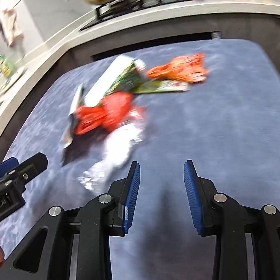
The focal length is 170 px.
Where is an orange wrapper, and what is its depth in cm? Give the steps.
Location: (180, 70)
Edges: (146, 75), (204, 67)
Size in pixels = √((204 - 146)² + (75 - 67)²) = 59 px
Physical size ≈ 10.6 cm
Distance from the camera = focal length · physical size / size in pixels = 170 · 10.6 / 59 = 30.5 cm
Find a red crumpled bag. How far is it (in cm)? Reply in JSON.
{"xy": [106, 112], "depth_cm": 24.0}
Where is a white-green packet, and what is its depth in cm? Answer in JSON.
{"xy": [117, 75], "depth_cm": 26.2}
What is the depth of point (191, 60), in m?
0.273
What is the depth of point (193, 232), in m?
0.145
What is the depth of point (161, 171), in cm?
20.1
